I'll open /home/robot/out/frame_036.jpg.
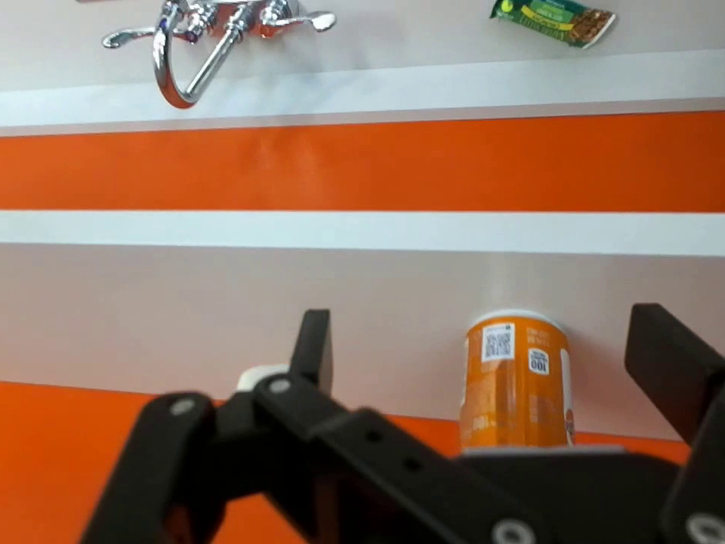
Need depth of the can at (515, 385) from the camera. 0.265 m
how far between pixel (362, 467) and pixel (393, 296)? 0.221 m
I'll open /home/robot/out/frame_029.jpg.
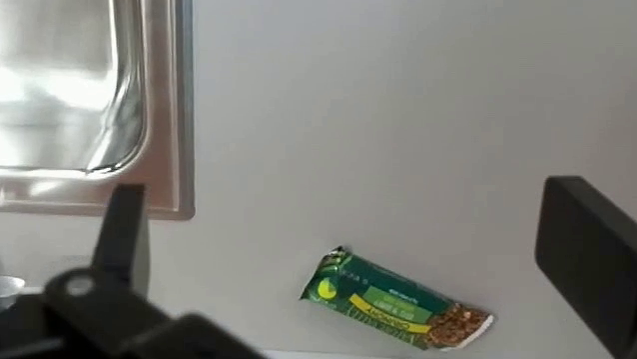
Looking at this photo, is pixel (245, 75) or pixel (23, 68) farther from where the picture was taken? Pixel (23, 68)
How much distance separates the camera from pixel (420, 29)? 0.466 m
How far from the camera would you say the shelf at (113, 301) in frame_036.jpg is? 0.361 m
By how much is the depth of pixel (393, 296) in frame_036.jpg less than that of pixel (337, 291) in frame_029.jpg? 0.247 m
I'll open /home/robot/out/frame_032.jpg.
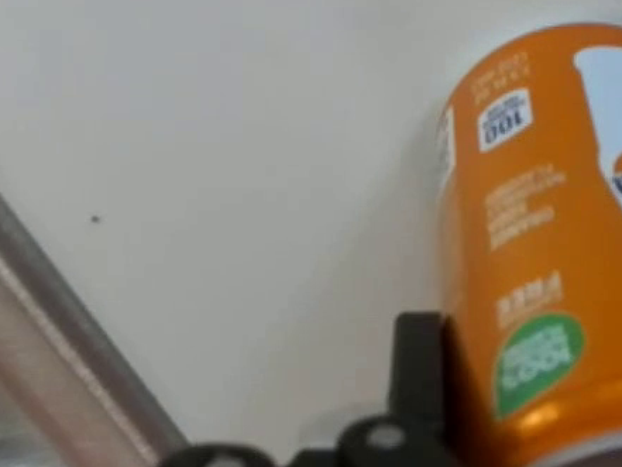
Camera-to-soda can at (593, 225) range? 0.147 m
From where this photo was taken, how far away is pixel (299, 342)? 0.257 m
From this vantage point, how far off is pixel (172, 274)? 0.247 m
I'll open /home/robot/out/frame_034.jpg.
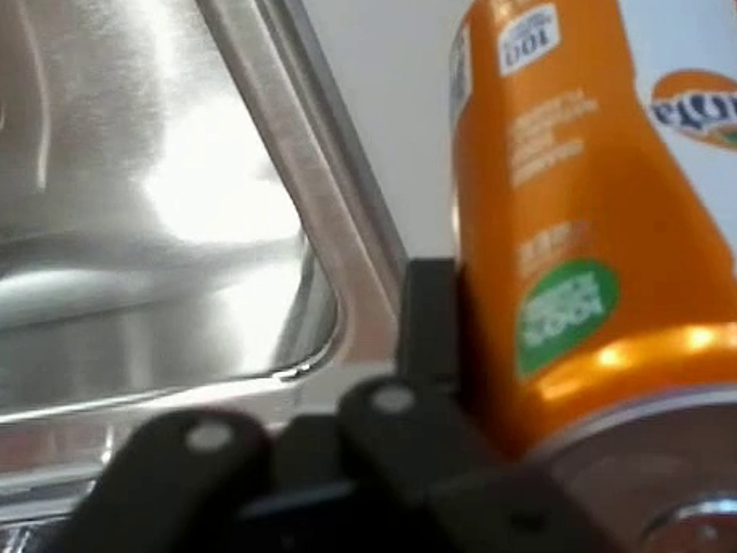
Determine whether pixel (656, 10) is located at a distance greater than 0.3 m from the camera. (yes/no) No
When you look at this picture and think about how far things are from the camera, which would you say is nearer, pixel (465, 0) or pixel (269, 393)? Pixel (465, 0)
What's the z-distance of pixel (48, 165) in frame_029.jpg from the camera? 0.518 m
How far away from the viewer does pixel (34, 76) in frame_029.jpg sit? 0.562 m
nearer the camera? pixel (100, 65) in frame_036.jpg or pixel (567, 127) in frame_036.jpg Pixel (567, 127) in frame_036.jpg
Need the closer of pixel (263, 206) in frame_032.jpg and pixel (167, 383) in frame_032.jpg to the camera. Pixel (263, 206) in frame_032.jpg
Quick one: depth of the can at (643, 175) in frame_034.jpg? 0.145 m
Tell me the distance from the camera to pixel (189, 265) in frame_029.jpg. 0.553 m
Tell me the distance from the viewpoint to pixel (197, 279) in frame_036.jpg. 0.324 m
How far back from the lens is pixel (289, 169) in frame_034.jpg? 0.447 m
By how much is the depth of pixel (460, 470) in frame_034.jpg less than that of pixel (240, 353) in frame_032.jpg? 0.150 m
